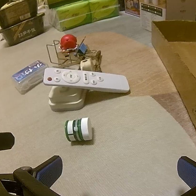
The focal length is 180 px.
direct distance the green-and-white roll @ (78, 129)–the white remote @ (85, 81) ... 3.5 in.
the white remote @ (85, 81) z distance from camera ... 11.3 in.
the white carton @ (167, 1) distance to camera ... 15.9 in.
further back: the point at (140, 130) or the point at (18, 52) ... The point at (18, 52).
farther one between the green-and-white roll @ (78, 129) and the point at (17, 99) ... The point at (17, 99).
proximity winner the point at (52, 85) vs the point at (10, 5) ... The point at (52, 85).
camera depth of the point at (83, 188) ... 7.6 in.
